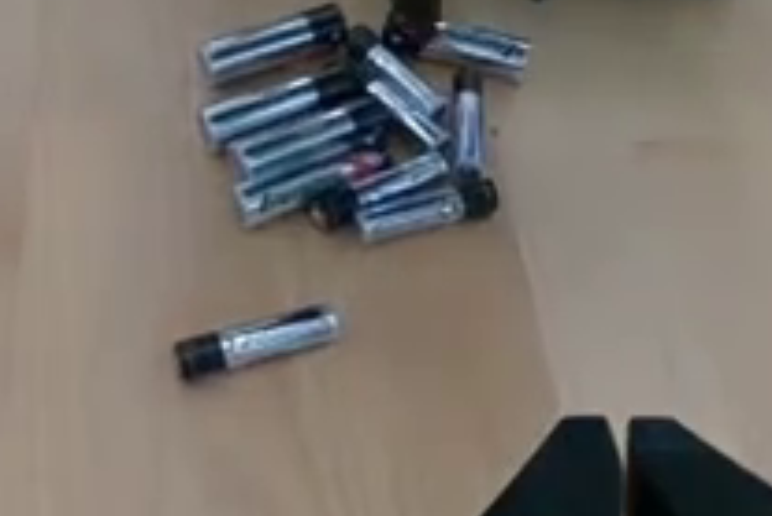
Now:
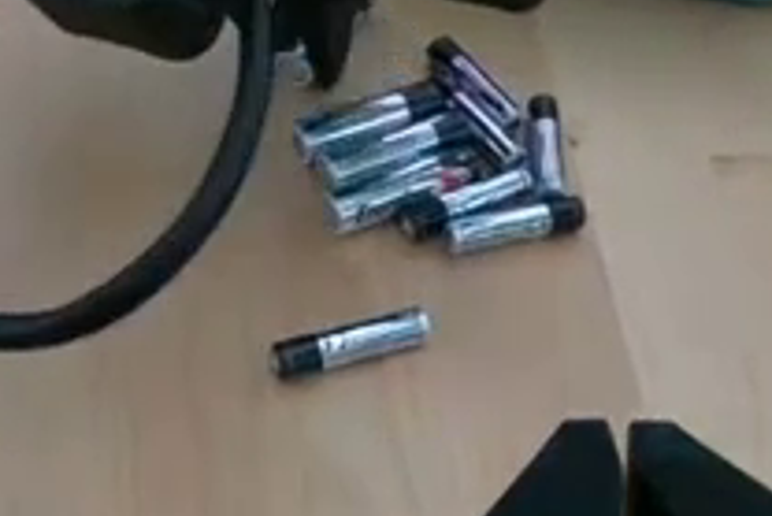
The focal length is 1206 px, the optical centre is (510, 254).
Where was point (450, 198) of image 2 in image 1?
[362, 185]
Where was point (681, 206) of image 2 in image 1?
[603, 193]
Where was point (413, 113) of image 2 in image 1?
[323, 96]
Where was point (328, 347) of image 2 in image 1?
[232, 345]
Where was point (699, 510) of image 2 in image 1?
on the gripper
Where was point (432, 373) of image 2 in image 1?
[340, 368]
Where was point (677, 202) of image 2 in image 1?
[599, 190]
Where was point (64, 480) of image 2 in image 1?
out of view
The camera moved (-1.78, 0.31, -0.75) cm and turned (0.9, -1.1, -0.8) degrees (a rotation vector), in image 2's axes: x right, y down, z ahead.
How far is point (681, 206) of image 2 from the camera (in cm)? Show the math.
Match in image 1: (603, 193)
Lens distortion: small
Without the rotation = (603, 193) rotated by (-0.9, 1.1, 0.8) degrees = (627, 213)
Parallax in x = 627 - 681 = -54 px
Pixels from centre = 627 - 510 = 117 px
Depth = (focal length × move right - pixels from centre × move ahead) / parallax = (1206 × (-1.78) - 117 × (-0.75)) / (-54) = (-2146.68 - (-87.75)) / (-54) = -2058.93 / (-54) = 38.1 cm
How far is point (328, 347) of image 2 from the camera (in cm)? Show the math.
Match in image 1: (232, 345)
Lens distortion: small
Without the rotation = (232, 345) rotated by (-0.9, 1.1, 0.8) degrees = (255, 360)
Parallax in x = 255 - 328 = -73 px
Pixels from centre = 255 - 510 = -255 px
Depth = (focal length × move right - pixels from centre × move ahead) / parallax = (1206 × (-1.78) - (-255) × (-0.75)) / (-73) = (-2146.68 - 191.25) / (-73) = -2337.93 / (-73) = 32.0 cm
